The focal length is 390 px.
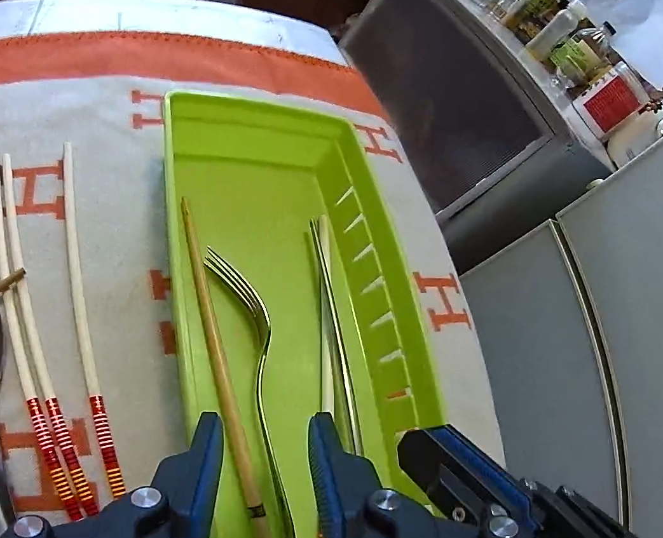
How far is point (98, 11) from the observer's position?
27.5 cm

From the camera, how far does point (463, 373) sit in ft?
0.85

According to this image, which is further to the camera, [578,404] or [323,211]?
[578,404]

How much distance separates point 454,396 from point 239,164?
208mm

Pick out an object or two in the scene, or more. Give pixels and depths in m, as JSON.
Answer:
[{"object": "wooden chopstick", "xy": [220, 354], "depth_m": 0.176}, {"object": "lime green tray", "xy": [198, 164], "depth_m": 0.227}, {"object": "steel fork", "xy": [262, 329], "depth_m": 0.190}]

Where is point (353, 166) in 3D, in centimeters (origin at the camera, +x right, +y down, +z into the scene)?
(1.5, -6.5, 24.1)

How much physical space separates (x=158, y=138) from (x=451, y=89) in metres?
0.60

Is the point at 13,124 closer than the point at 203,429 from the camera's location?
No

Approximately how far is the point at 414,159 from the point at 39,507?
762 millimetres

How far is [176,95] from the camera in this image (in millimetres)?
188

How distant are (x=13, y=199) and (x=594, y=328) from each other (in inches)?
25.31

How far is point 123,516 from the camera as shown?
0.198 feet

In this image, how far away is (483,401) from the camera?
0.847 ft

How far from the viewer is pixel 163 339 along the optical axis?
0.559 feet

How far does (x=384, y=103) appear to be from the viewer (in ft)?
2.62

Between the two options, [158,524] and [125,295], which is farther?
[125,295]

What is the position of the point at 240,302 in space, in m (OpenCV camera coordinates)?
(-0.047, 0.017, 0.197)

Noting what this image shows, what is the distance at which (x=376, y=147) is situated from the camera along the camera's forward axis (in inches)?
13.06
